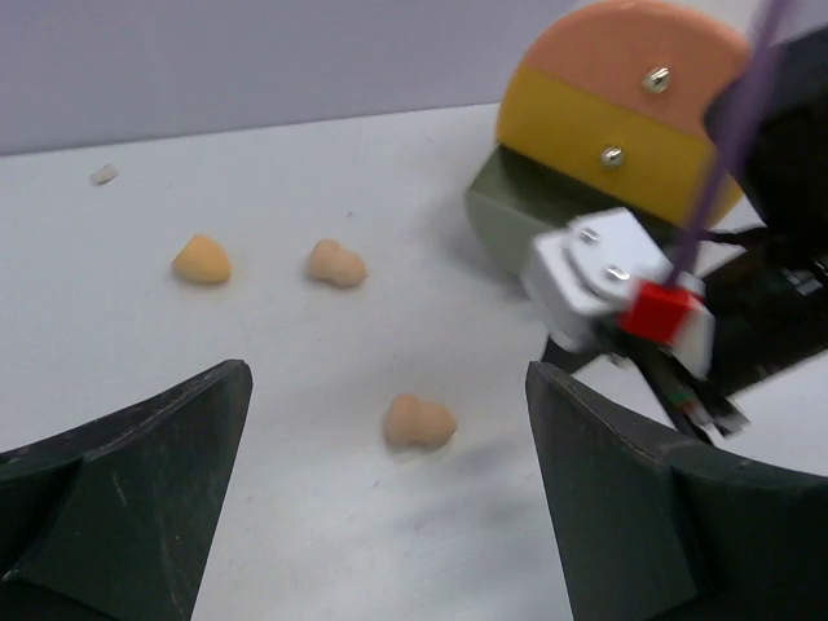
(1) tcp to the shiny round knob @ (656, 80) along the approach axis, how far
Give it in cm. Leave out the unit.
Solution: 31.6
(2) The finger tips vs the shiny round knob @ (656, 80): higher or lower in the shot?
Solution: lower
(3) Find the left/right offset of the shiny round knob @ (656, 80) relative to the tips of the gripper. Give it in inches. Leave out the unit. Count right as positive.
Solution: 8.0
